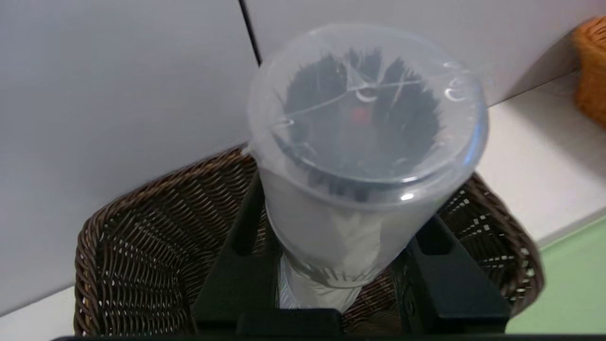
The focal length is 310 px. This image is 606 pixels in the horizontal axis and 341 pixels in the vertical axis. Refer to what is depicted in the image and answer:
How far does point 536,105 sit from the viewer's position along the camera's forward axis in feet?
1.252

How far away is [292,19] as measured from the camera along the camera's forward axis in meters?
0.194

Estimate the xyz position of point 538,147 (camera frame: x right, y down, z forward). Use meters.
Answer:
(0.273, -0.029, 0.350)

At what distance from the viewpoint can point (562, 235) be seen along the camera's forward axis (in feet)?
0.956

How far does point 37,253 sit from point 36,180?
0.334 feet

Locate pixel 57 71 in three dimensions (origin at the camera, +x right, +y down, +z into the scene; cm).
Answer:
(-13.3, -5.5, 16.4)

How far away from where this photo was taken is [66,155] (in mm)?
205

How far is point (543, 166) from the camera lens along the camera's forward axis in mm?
336

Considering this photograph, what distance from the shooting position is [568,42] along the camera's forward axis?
348 millimetres

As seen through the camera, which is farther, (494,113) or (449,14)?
(494,113)

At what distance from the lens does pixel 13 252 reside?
0.256 m

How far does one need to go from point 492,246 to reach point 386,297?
0.346 feet

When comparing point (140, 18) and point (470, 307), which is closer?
point (470, 307)

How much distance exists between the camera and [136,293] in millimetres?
247

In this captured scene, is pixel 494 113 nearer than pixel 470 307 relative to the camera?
No

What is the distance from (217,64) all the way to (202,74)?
1.1 centimetres

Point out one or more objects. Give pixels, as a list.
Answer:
- white plastic bottle [364, 142]

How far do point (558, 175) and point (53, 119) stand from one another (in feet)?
1.490
